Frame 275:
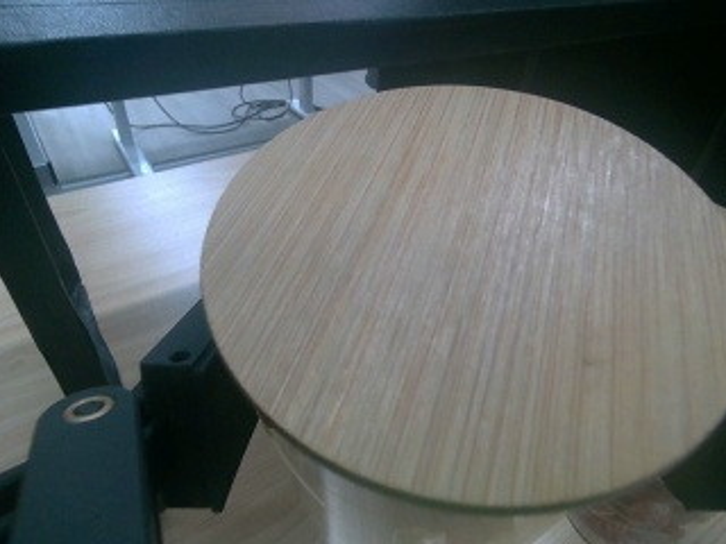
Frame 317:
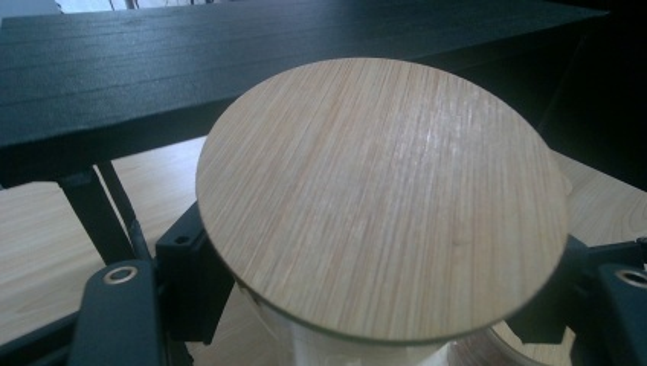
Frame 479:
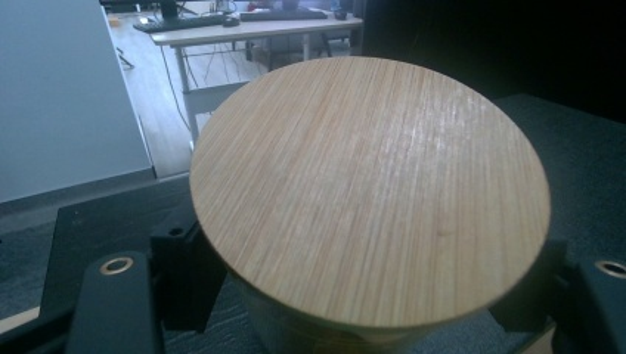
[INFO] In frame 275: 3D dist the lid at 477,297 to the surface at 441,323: 0.7 centimetres.
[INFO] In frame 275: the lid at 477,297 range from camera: 6.9 centimetres.
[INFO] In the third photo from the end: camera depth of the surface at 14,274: 14.2 centimetres.
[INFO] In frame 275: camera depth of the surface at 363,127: 9.9 centimetres.
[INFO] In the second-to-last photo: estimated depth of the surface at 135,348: 5.4 centimetres.
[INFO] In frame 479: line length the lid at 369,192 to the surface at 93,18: 172.6 centimetres.
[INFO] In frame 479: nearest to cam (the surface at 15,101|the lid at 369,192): The lid at 369,192.
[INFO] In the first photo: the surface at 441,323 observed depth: 6.6 centimetres.
